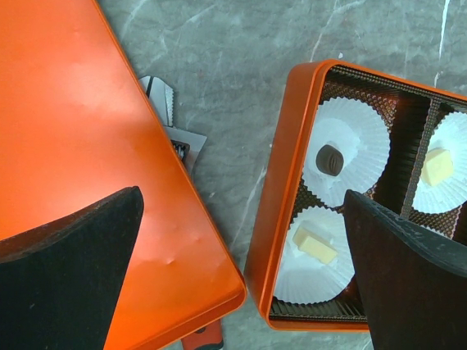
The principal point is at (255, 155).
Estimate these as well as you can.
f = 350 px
<question>Give me the position of the white pleated paper cup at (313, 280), taking the gripper's closed fingertip point as the reference, in cm along the camera axes (x right, y down, z forward).</question>
<answer>5.6, 9.0, 15.3</answer>
